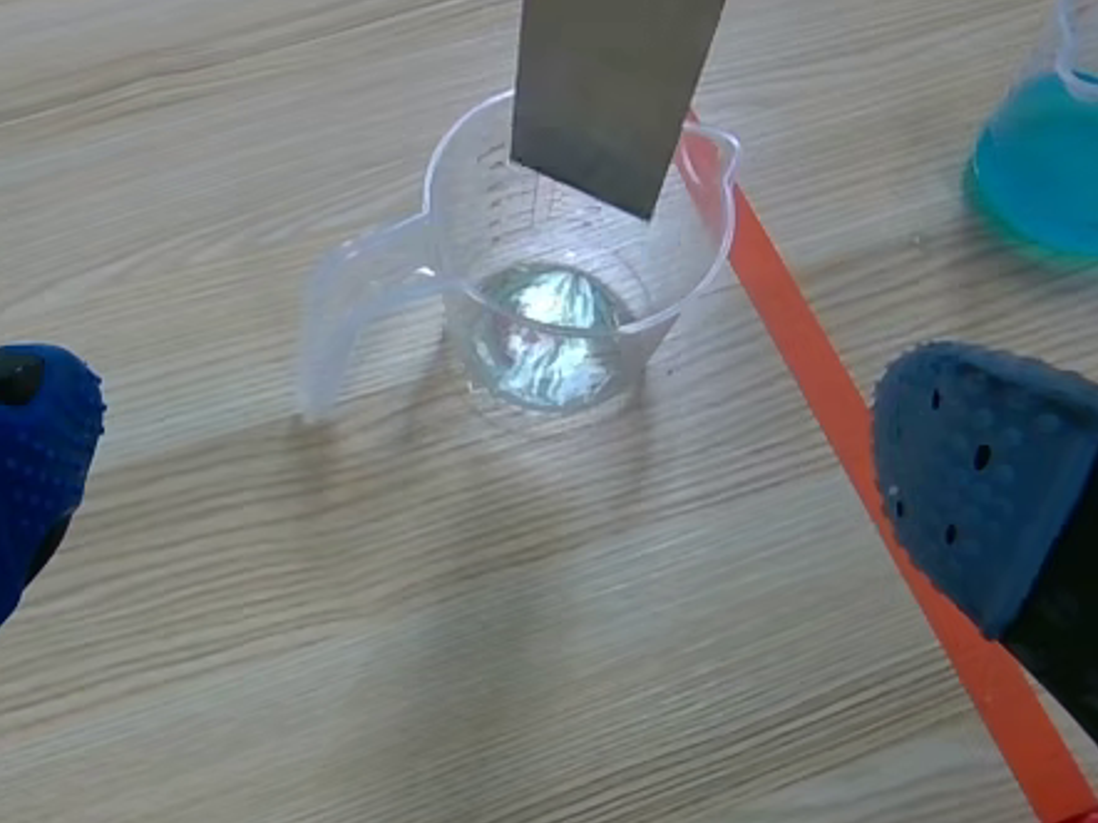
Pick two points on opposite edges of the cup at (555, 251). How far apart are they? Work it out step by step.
Physical size ≈ 12.1 cm
Opposite edges: (324, 258), (729, 246)
Size in the image = √((729 − 324)² + (258 − 246)²) = 405 px
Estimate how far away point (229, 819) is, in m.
0.297
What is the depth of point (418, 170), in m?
0.410
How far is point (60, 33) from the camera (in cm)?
45.4
